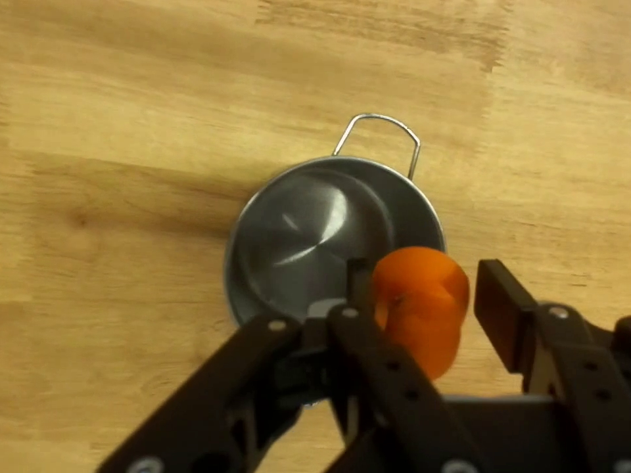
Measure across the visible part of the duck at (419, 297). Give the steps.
Physical size ≈ 3.7 cm
Edges: (381, 259), (459, 338)
Size in pixels = sqrt((459 - 381)^2 + (338 - 259)^2) = 111 px
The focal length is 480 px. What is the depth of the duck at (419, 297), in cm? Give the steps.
Distance = focal length * physical size / size in pixels = 480 * 3.7 / 111 = 16.0 cm
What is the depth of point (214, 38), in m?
0.242
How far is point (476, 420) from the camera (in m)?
0.090
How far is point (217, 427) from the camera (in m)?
0.086
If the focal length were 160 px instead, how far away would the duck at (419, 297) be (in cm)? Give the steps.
Distance = focal length * physical size / size in pixels = 160 * 3.7 / 111 = 5.3 cm
